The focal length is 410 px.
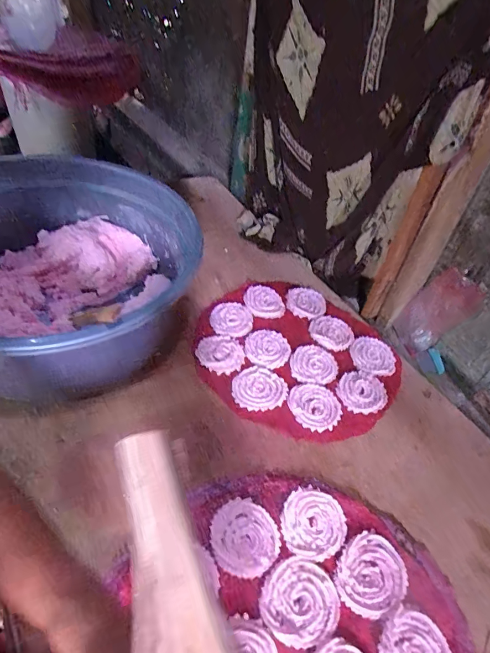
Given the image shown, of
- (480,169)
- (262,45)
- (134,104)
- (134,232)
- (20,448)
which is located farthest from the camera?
(134,104)

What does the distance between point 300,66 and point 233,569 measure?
2.681 feet

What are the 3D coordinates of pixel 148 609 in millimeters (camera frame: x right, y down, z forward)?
(-46, 135, 196)

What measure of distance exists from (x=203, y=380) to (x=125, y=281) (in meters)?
0.239

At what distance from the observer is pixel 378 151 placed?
67.5 cm

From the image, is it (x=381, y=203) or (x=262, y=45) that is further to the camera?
(x=262, y=45)

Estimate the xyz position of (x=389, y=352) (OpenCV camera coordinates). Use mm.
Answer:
(254, 46, 721)

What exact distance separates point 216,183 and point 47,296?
1.955 ft

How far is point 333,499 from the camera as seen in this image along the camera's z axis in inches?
19.78

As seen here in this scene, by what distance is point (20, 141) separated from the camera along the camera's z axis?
111.7 centimetres

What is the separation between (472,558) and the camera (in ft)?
1.662

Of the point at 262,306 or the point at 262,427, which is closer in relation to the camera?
the point at 262,427

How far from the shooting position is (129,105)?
1.532 m

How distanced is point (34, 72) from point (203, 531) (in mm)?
867

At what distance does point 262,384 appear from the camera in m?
0.627

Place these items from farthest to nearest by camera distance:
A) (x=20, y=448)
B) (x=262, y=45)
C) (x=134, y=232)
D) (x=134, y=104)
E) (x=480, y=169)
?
(x=134, y=104) > (x=262, y=45) > (x=134, y=232) > (x=480, y=169) > (x=20, y=448)

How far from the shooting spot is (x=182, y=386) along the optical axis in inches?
23.81

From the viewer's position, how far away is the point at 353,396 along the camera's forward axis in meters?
0.636

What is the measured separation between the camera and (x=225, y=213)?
38.94 inches

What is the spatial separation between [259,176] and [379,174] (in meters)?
0.408

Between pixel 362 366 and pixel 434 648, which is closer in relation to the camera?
pixel 434 648

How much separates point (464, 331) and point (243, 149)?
72.1 centimetres

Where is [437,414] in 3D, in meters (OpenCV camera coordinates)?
(0.297, 0.135, 0.632)
